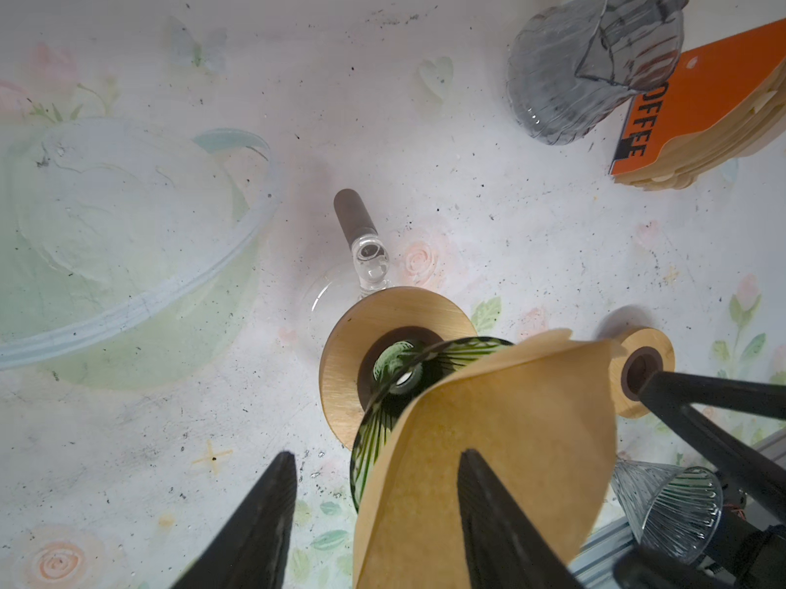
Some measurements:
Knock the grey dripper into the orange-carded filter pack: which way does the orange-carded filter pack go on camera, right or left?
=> right
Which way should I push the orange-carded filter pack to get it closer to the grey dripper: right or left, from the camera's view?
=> left
